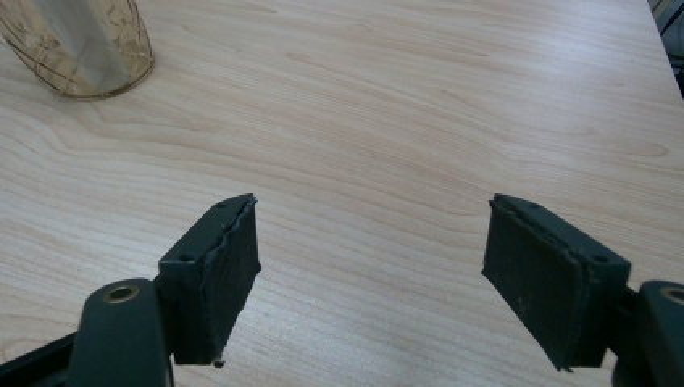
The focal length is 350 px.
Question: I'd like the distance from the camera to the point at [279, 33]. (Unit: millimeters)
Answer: Approximately 273 millimeters.

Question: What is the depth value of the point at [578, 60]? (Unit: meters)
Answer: 0.266 meters from the camera.

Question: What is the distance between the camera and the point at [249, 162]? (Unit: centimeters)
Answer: The camera is 19.5 centimeters from the point at [249, 162].

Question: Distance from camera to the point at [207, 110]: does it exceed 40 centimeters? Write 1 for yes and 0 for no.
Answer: 0

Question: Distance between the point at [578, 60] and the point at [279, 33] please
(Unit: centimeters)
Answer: Close to 23.1 centimeters.

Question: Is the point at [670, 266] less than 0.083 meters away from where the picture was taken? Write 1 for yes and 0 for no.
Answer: 0

